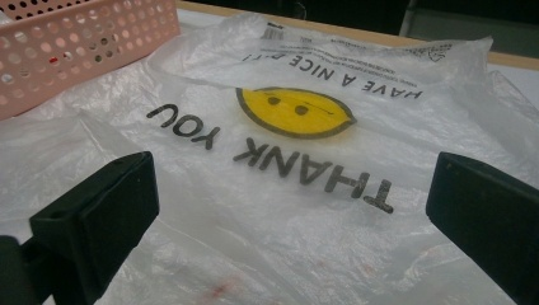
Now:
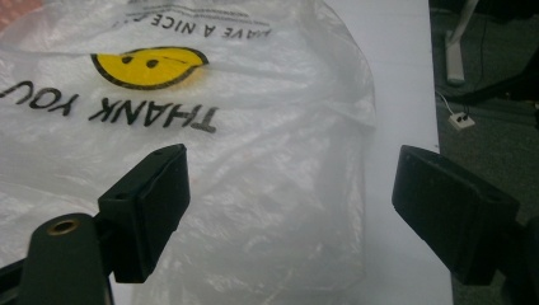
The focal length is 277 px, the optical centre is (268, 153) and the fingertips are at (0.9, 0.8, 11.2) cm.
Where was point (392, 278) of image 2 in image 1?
out of view
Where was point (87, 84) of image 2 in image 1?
[228, 118]
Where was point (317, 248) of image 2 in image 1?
out of view
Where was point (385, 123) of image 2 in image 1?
out of view
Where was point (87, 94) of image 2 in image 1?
[228, 129]
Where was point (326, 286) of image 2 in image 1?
out of view
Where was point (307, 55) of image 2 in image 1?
[471, 130]
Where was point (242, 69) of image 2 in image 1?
[395, 133]
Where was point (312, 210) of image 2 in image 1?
out of view
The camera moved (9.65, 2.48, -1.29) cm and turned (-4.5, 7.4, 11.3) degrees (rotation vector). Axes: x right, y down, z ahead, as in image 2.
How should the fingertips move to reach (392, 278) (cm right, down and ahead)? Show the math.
In image 1: out of view, so can't triangulate
Estimated depth: about 14.0 cm
Right of the camera = (x - centre x) * depth / focal length = (392 - 268) * 14.0 / 277 = 6.3 cm
Down from the camera = (y - centre y) * depth / focal length = (278 - 153) * 14.0 / 277 = 6.3 cm
Offset = (right, down, depth) - fingertips = (6.3, 6.3, 14.0) - (0.9, 0.8, 11.2) = (5.4, 5.5, 2.8) cm
If I closed now, would that point be between the fingertips? no
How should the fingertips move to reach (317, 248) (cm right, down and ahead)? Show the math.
In image 1: out of view, so can't triangulate
Estimated depth: about 14.6 cm
Right of the camera = (x - centre x) * depth / focal length = (317 - 268) * 14.6 / 277 = 2.6 cm
Down from the camera = (y - centre y) * depth / focal length = (248 - 153) * 14.6 / 277 = 5.0 cm
Offset = (right, down, depth) - fingertips = (2.6, 5.0, 14.6) - (0.9, 0.8, 11.2) = (1.7, 4.2, 3.4) cm
If I closed now, would that point be between the fingertips? no
